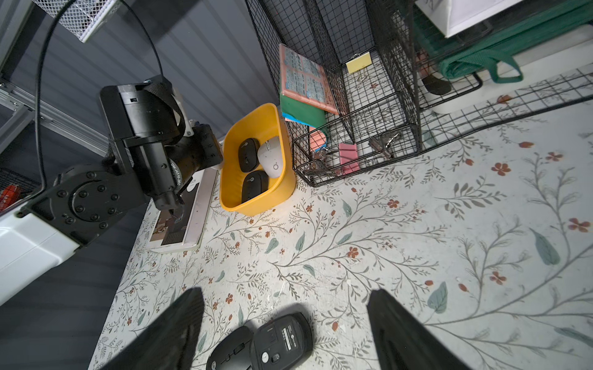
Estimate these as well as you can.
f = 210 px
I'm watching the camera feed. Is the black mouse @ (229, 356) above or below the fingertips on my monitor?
The black mouse @ (229, 356) appears below the fingertips in the picture.
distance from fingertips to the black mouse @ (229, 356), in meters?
0.304 m.
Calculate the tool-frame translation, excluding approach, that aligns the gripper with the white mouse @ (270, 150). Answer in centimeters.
It's 4.0 cm to the left and 5.9 cm down.
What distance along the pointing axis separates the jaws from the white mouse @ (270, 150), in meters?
0.370 m ahead.
